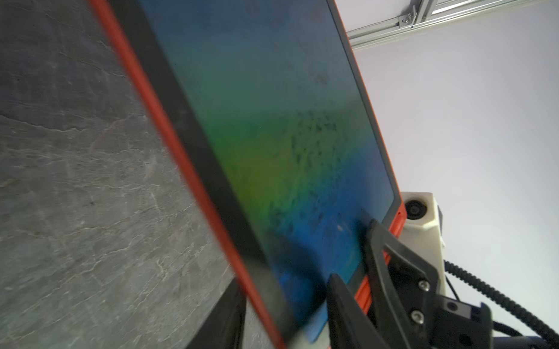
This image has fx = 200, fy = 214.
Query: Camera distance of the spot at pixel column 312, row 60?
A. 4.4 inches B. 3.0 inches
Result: A.
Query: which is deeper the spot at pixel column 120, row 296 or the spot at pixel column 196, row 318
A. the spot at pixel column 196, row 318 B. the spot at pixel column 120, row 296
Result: A.
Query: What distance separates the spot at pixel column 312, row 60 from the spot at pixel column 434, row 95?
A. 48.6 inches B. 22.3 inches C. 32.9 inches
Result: B.
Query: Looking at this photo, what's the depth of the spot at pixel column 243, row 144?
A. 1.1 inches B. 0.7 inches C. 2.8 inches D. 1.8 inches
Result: C.
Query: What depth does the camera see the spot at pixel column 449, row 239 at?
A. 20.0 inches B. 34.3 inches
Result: A.
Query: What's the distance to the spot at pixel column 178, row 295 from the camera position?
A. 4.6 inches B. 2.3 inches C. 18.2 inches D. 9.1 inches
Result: D.
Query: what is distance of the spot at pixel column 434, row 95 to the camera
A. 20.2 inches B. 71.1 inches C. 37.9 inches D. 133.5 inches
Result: A.
